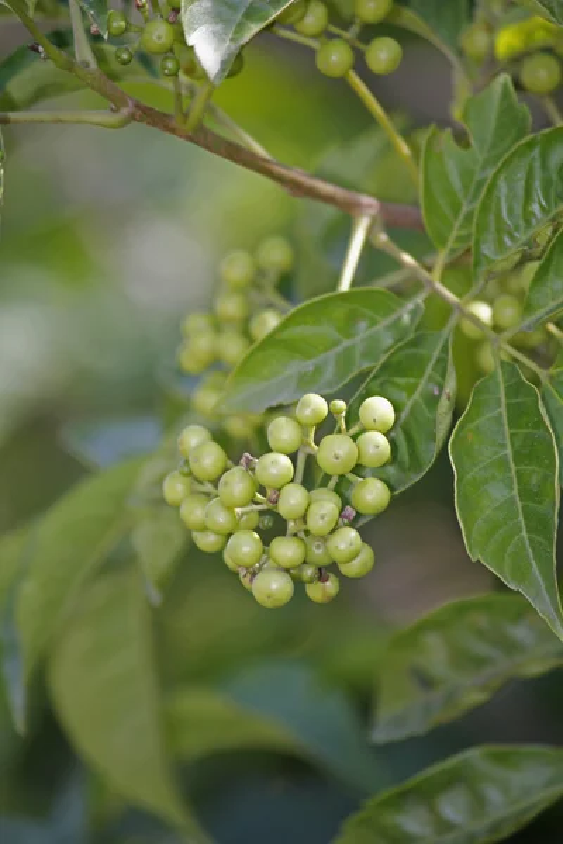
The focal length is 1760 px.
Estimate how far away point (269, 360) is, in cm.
39.8
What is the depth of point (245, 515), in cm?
37.3
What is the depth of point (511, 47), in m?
0.453
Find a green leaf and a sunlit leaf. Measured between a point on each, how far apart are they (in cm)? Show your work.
Green leaf: pixel (114, 692), depth ≈ 57.0 cm
Sunlit leaf: pixel (320, 348), depth ≈ 39.6 cm
Difference across the image ≈ 12.2 cm
Depth difference = 57.0 − 39.6 = 17.4 cm
Total distance = √(difference across the image² + depth difference²) = √(12.2² + 17.4²) = 21.3 cm
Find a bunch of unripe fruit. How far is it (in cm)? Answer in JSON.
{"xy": [287, 498], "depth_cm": 36.7}
